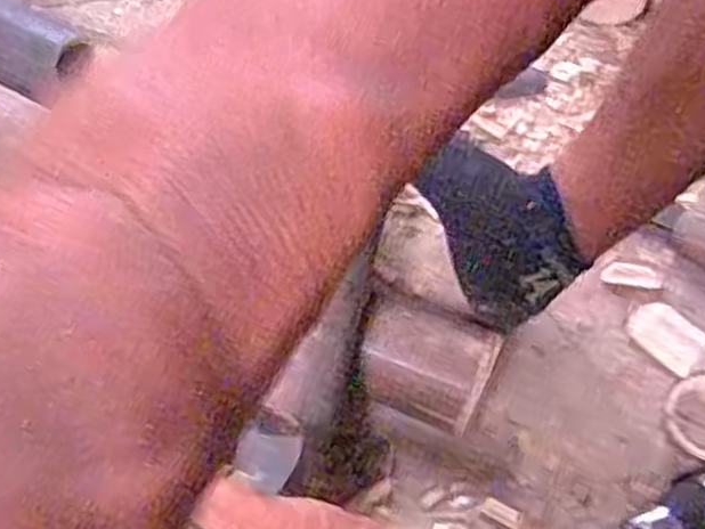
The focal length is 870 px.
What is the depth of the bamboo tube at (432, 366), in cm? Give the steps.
Edges: (364, 334), (489, 387)
Physical span ~ 10.2 cm
Span in pixels = sqrt((489 - 364)**2 + (387 - 334)**2) = 136 px
Distance from the camera = focal length * physical span / span in pixels = 870 * 10.2 / 136 = 65.2 cm
